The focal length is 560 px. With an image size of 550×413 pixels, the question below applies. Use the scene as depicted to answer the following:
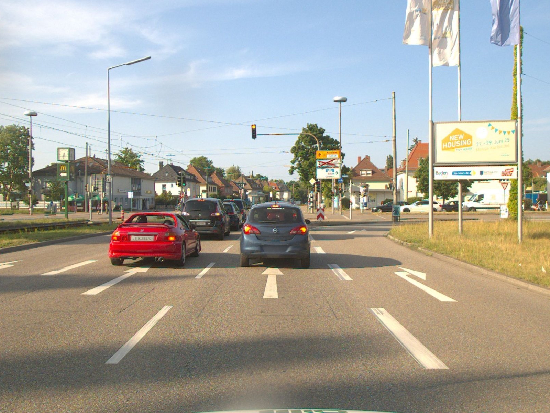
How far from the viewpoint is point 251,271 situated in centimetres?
1239

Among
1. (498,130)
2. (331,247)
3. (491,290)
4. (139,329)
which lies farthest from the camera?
(498,130)

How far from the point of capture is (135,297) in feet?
28.8

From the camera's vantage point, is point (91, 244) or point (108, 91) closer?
point (91, 244)

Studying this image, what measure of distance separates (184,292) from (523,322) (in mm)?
5221

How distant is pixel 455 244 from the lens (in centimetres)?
1784

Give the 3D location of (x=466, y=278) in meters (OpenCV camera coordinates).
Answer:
(4.03, 1.44, 11.70)

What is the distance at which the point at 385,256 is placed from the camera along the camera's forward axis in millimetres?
16323

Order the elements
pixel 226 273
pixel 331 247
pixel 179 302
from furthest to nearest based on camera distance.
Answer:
pixel 331 247, pixel 226 273, pixel 179 302

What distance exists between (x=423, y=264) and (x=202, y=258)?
227 inches

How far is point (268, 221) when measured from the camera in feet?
42.1

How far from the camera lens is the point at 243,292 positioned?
9465 mm

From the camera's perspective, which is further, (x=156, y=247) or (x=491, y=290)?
(x=156, y=247)

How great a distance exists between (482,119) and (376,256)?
8.08 meters

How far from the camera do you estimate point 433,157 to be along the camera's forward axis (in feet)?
70.7

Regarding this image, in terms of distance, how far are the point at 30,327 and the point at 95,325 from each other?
733 mm

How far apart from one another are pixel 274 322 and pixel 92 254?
10.0 meters

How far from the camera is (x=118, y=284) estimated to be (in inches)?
401

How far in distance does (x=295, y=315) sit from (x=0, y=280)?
20.3ft

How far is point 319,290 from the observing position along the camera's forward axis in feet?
32.3

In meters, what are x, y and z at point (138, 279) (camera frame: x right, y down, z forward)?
(-2.66, 1.35, 10.80)

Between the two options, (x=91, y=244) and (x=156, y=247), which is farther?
(x=91, y=244)

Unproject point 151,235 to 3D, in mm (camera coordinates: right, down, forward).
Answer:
(-2800, 624, 12566)
